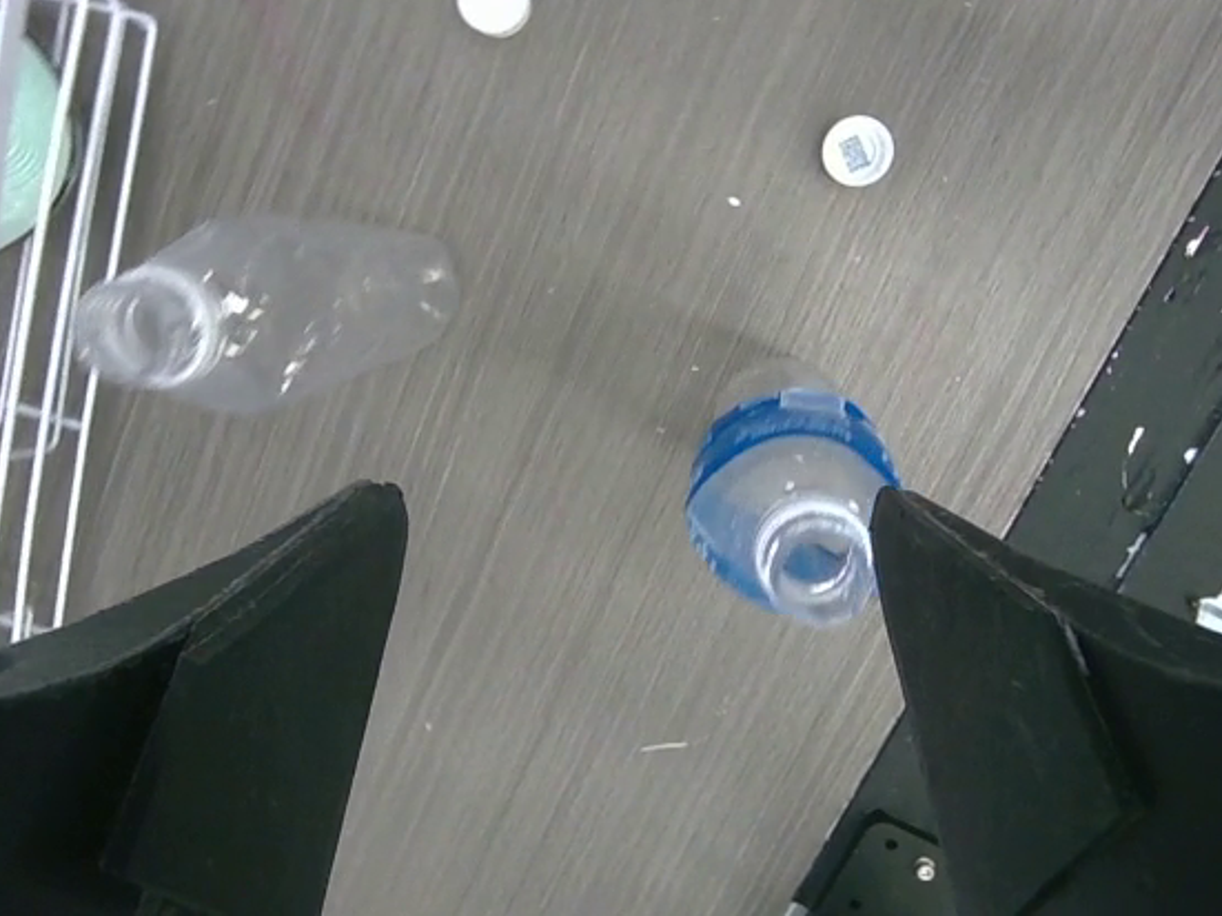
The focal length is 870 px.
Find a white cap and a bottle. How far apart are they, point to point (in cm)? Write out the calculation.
White cap: at (859, 149), depth ≈ 38.9 cm
Bottle: at (258, 311), depth ≈ 25.4 cm
Gap in the image plane ≈ 22.4 cm
Depth gap = 38.9 - 25.4 = 13.5 cm
Distance = sqrt(gap in the image plane^2 + depth gap^2) = sqrt(22.4^2 + 13.5^2) = 26.2 cm
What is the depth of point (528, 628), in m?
0.448
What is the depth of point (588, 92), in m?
0.401
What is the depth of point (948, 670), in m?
0.111
